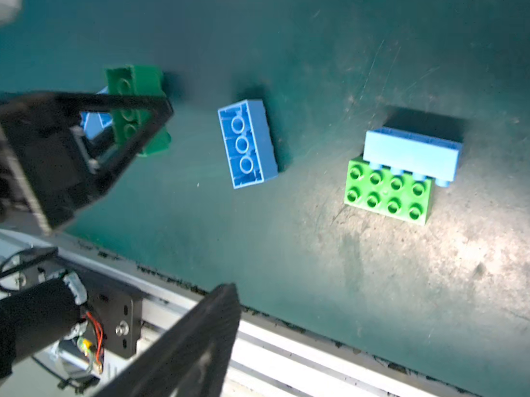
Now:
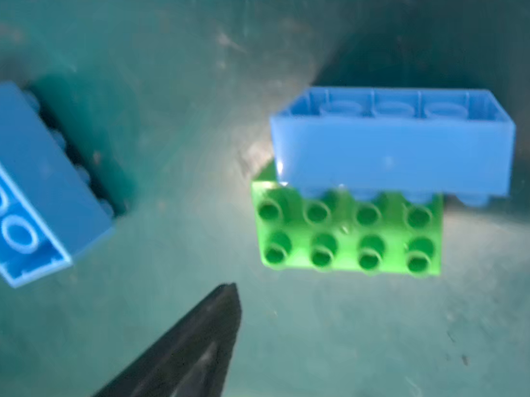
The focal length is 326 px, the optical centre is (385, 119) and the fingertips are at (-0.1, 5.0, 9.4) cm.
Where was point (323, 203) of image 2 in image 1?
[378, 175]
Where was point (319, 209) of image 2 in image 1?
[376, 178]
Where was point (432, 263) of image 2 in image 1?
[421, 217]
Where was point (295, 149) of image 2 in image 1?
[373, 145]
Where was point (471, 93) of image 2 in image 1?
[453, 143]
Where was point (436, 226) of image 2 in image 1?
[425, 196]
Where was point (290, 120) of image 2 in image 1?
[374, 133]
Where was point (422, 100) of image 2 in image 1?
[430, 140]
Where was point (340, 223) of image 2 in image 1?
[383, 187]
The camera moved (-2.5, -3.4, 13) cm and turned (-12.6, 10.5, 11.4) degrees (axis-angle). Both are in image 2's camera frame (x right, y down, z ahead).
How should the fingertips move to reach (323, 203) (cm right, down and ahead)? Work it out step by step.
In image 1: (378, 175)
Lens distortion: small
With the camera's turn undone = (378, 175) rotated by (12.6, -10.5, -11.4) degrees = (322, 110)
Disparity in y = 110 - 203 = -93 px
Pixels from centre = 110 - 119 = -9 px
Depth = (focal length × move down - pixels from centre × move ahead) / disparity = (326 × (-3.4) - (-9) × 13) / (-93) = (-1108.4 - (-117)) / (-93) = -991.4 / (-93) = 10.7 cm
Right of the camera ≈ -2.0 cm
Down from the camera ≈ 2.6 cm
From the fingertips = (right, down, depth) - fingertips = (-2.0, 2.6, 10.7) - (-0.1, 5.0, 9.4) = (-1.9, -2.4, 1.3) cm
Between the fingers? no
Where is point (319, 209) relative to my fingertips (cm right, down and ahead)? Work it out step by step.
In image 1: (376, 178)
Lens distortion: small
With the camera's turn undone = (376, 178) rotated by (12.6, -10.5, -11.4) degrees = (321, 113)
Disparity in y = 113 - 209 = -96 px
Pixels from centre = 113 - 119 = -6 px
Depth = (focal length × move down - pixels from centre × move ahead) / disparity = (326 × (-3.4) - (-6) × 13) / (-96) = (-1108.4 - (-78)) / (-96) = -1030.4 / (-96) = 10.7 cm
Right of the camera ≈ -2.2 cm
Down from the camera ≈ 2.8 cm
From the fingertips = (right, down, depth) - fingertips = (-2.2, 2.8, 10.7) - (-0.1, 5.0, 9.4) = (-2.1, -2.2, 1.3) cm
Between the fingers? no
